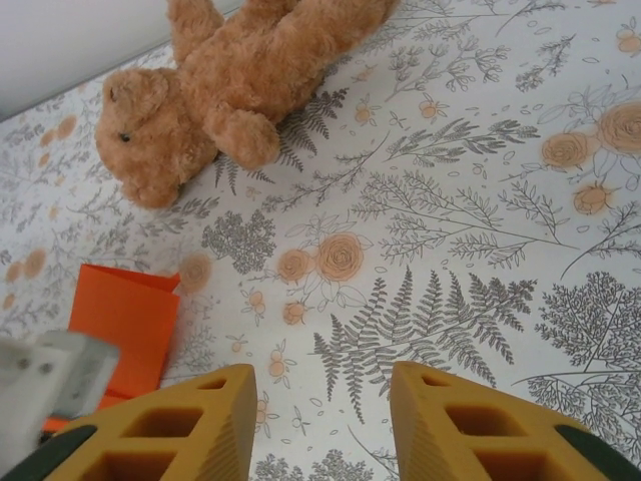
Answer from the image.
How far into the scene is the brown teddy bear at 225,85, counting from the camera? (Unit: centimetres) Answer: 32.6
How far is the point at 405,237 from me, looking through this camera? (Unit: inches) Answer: 11.6
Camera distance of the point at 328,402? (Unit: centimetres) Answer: 28.0
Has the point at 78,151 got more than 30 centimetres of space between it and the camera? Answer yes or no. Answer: yes
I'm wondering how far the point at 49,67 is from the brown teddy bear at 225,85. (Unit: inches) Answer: 18.4
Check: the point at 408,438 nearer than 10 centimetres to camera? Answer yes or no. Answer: yes
